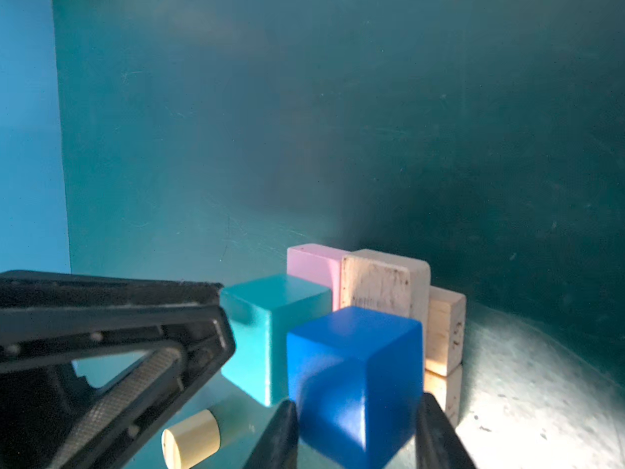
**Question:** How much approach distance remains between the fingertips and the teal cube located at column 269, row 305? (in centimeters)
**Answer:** Estimated 2.3 centimeters.

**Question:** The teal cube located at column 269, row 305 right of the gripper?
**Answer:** Nope

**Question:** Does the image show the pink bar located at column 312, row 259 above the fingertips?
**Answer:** Yep.

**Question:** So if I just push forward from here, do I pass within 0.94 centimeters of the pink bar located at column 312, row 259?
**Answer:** Nope

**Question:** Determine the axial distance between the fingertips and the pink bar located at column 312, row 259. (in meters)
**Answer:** 0.050 meters.

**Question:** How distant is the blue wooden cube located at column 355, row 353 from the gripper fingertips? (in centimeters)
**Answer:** I estimate 2.4 centimeters.

